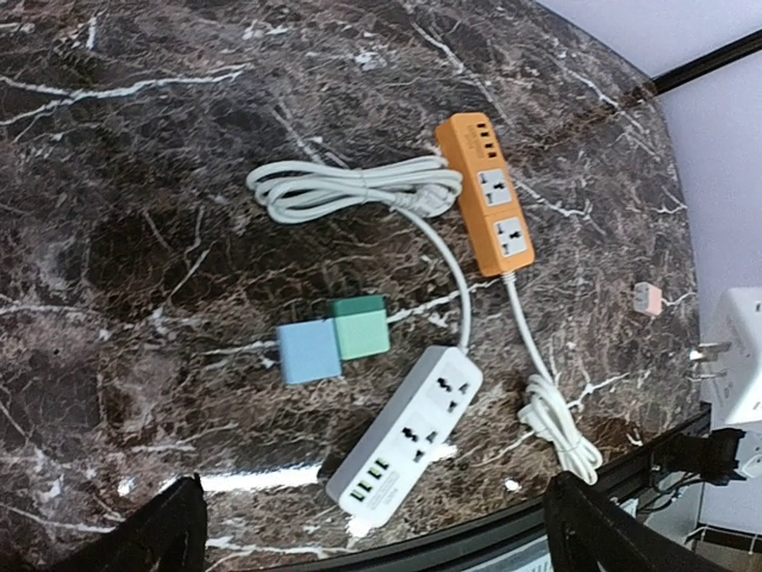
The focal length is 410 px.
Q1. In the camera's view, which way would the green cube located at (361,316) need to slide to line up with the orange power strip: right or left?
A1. right

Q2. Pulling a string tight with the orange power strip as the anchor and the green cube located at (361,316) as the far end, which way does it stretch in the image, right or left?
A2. left

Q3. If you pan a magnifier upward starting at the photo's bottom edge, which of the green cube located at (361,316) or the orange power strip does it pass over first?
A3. the green cube

